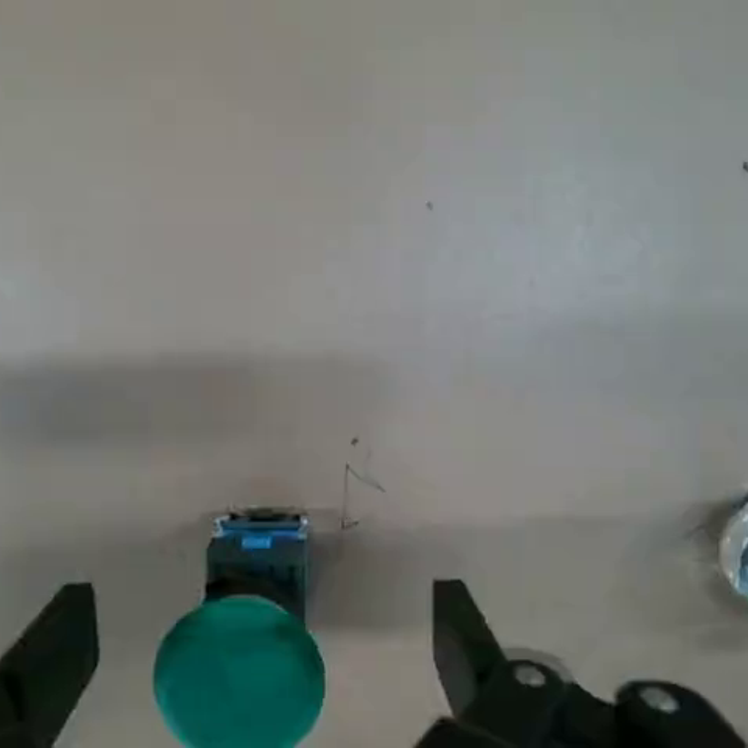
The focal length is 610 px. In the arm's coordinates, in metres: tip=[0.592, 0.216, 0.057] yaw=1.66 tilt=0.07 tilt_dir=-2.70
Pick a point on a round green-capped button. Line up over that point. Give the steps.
Round green-capped button: pixel (242, 670)
Spot straight below the gripper: (269, 588)
Gap right in the image: about -0.003 m
Gap up in the image: about -0.005 m
Image right, in the arm's axes = (cos(yaw), sin(yaw)) = (cos(1.66), sin(1.66)) = (-0.089, 0.996)
Image up, in the arm's axes = (-sin(yaw), cos(yaw)) = (-0.996, -0.089)
Move = gap right * image right + gap up * image up = -0.003 * (-0.089, 0.996) + (-0.005) * (-0.996, -0.089) = (0.005, -0.003) m
Goal = tip + move = (0.592, 0.216) + (0.005, -0.003) = (0.597, 0.213) m
Distance to move = sqrt(0.005^2 + (-0.003)^2) = 0.006 m
Lined up before the move (within 0.02 m)? 0.006 < 0.02, so yes
